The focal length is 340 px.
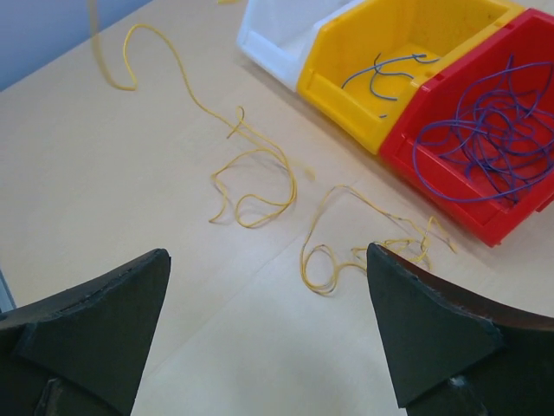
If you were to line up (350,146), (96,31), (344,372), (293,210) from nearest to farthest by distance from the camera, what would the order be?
1. (344,372)
2. (293,210)
3. (350,146)
4. (96,31)

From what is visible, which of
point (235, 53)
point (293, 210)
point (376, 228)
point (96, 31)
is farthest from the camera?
point (96, 31)

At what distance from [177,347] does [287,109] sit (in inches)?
10.69

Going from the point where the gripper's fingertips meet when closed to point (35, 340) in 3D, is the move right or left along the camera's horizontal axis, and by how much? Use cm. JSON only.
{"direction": "left", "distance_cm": 4.4}

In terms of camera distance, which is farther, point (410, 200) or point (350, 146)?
point (350, 146)

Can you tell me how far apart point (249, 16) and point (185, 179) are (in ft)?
0.70

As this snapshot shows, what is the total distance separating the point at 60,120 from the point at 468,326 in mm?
522

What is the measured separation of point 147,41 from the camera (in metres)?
0.52

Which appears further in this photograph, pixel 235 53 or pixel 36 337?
pixel 235 53

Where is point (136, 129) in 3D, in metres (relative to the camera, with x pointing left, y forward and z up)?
(0.174, 0.417, 0.099)

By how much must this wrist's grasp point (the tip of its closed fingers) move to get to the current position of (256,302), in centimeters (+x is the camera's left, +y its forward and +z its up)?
(1.3, 13.5, -5.7)

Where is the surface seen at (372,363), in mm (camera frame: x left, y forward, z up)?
(-68, 247, -111)

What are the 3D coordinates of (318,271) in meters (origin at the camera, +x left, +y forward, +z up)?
(-0.033, 0.289, -0.052)

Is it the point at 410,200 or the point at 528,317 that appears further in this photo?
the point at 410,200

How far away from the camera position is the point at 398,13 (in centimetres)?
36.8

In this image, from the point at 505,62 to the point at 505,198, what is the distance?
0.443ft

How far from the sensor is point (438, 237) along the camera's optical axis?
0.29 meters

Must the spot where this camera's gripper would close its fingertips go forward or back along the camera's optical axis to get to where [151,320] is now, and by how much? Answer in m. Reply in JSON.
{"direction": "back", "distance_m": 0.021}

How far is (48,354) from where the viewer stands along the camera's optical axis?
0.237 ft

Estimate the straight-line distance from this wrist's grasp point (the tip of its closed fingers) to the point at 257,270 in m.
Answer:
0.15

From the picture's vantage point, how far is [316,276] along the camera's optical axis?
28.7cm

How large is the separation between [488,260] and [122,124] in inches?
16.63

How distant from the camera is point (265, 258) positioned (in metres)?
0.30

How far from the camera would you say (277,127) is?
381 mm

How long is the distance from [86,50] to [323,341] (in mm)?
558

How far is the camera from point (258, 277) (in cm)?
29.5

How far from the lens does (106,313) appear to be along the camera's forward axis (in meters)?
0.10
